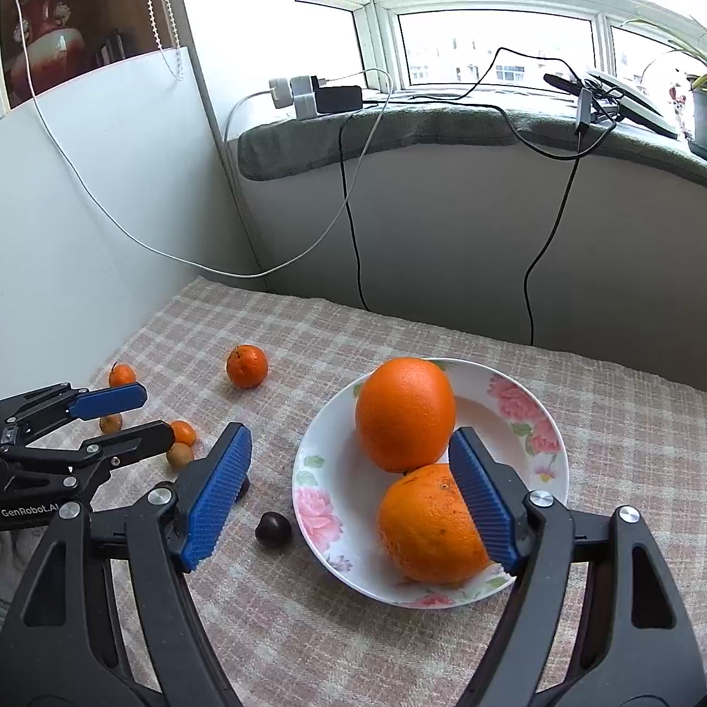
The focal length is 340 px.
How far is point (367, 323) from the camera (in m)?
0.354
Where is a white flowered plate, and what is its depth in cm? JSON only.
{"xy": [323, 490], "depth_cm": 20.5}
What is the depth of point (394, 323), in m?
0.347
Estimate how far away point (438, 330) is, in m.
0.328
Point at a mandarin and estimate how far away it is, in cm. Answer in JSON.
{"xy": [247, 366], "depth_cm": 30.0}
